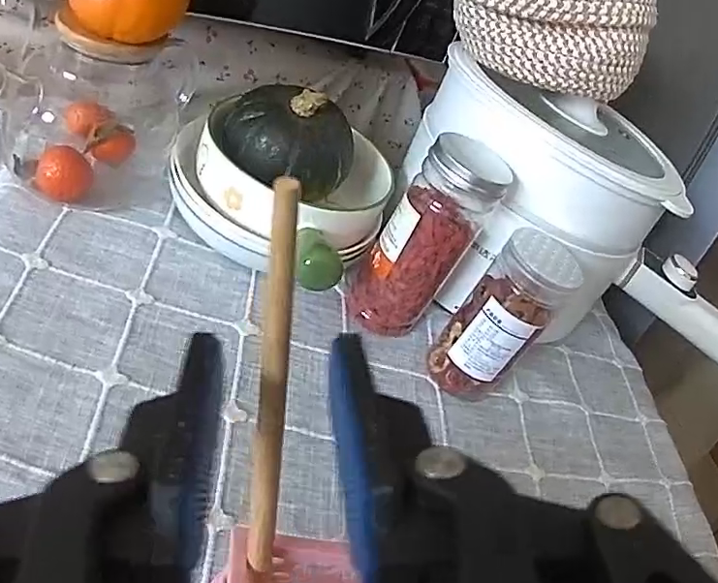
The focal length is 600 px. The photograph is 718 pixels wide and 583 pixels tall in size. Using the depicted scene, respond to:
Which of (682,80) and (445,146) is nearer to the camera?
(445,146)

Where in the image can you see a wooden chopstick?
(271, 370)

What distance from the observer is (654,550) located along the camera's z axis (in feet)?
0.22

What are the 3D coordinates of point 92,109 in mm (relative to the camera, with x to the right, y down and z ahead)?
(-185, -125, 372)

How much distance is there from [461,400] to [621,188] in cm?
18.7

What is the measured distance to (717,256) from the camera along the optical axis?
60.4 cm

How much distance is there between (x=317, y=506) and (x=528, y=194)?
0.810ft

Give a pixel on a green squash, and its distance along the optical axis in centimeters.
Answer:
[290, 142], 40.0 centimeters

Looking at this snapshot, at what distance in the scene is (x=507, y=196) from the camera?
408mm

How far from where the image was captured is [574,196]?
0.39 m

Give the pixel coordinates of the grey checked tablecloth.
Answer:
(68,291)

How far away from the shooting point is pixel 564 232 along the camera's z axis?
1.345 feet

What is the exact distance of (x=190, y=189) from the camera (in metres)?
0.40

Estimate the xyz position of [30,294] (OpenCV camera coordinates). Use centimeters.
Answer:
(-19.7, 0.7, 32.2)

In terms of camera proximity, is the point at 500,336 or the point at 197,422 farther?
the point at 500,336

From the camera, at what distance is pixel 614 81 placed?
0.40 metres

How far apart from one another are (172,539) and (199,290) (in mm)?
335

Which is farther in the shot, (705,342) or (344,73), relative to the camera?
(344,73)

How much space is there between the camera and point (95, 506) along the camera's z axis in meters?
0.07

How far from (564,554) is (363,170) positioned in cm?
41.5

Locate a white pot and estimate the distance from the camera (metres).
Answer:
(571, 175), 0.384 metres
